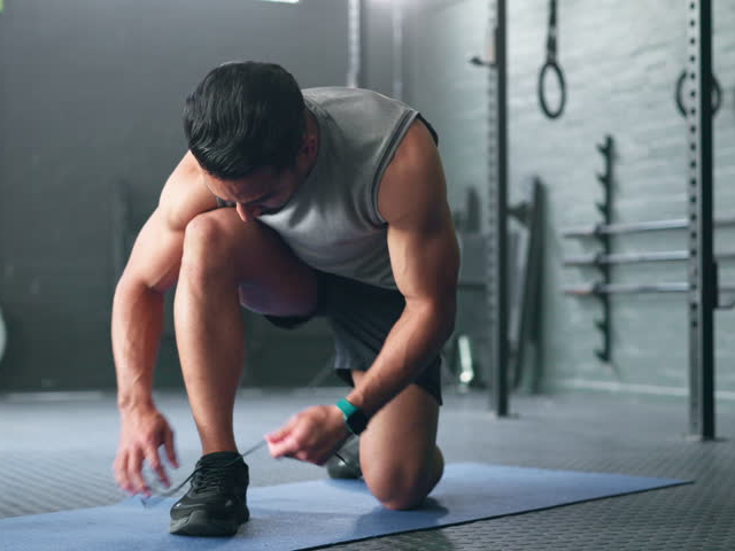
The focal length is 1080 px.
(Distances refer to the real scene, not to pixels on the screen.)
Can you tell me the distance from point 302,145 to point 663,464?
165cm

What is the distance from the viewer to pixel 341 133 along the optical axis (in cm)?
165

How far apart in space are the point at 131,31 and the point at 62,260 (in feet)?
4.43

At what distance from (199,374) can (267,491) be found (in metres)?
0.56

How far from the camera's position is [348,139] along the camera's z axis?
5.39ft

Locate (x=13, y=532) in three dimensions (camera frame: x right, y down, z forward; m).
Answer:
(-0.56, 0.41, 1.69)

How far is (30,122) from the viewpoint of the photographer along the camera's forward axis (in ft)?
19.1

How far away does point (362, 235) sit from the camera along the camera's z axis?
1.76 meters

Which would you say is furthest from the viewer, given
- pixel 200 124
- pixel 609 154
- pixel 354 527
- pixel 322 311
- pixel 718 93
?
pixel 609 154

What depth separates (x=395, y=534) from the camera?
174 cm

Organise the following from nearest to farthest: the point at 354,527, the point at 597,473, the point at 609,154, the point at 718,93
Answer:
1. the point at 354,527
2. the point at 597,473
3. the point at 718,93
4. the point at 609,154

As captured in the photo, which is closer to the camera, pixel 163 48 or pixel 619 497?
pixel 619 497

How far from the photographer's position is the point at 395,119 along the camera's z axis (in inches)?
65.3

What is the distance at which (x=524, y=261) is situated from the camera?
5869mm

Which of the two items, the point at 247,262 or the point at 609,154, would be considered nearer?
the point at 247,262

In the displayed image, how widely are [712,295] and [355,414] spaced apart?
2284 millimetres

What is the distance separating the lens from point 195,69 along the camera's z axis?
20.3ft

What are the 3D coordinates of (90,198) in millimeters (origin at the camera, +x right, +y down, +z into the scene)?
(-1539, -431, 5942)

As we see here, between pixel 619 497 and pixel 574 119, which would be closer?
pixel 619 497

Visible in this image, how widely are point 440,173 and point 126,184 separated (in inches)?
181

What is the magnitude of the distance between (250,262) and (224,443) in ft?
1.03

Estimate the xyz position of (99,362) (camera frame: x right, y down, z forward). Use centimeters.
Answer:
(-148, 48, 590)

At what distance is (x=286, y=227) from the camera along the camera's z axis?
1.77m
